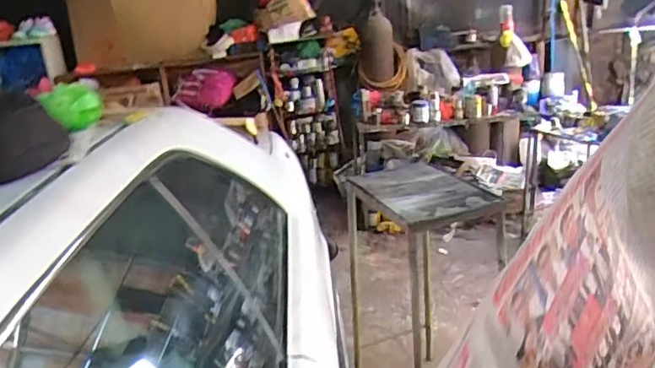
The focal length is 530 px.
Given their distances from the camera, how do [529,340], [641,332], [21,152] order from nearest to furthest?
[529,340] < [641,332] < [21,152]

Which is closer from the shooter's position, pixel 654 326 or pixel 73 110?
pixel 654 326

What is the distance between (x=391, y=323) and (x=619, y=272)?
2556mm

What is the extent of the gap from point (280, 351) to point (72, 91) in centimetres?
64.5

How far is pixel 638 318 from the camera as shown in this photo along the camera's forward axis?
1.294 feet

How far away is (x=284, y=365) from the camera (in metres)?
1.024

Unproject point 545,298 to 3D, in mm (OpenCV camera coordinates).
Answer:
(130, 68, 318)

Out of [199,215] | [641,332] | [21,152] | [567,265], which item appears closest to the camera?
[567,265]

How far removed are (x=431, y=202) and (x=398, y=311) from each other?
4.400ft

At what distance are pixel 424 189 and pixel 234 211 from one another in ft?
3.737

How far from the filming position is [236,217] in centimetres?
272.9

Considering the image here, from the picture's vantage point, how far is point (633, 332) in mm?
387

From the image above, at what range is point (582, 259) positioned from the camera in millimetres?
352

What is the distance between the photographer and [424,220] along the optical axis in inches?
61.68

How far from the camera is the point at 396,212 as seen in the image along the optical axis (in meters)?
1.656

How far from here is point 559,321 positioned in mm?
325

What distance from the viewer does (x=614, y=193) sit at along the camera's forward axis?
0.387 m

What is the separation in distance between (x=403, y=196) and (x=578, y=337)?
142.5 cm

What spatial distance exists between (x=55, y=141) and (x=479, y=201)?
124.2cm

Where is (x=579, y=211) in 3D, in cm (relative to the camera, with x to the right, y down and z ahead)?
(16.5, 1.8, 35.1)

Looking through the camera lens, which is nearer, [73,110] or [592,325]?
[592,325]

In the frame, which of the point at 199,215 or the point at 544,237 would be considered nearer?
the point at 544,237

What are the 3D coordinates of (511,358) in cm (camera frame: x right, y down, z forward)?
(10.1, 9.6, 29.4)
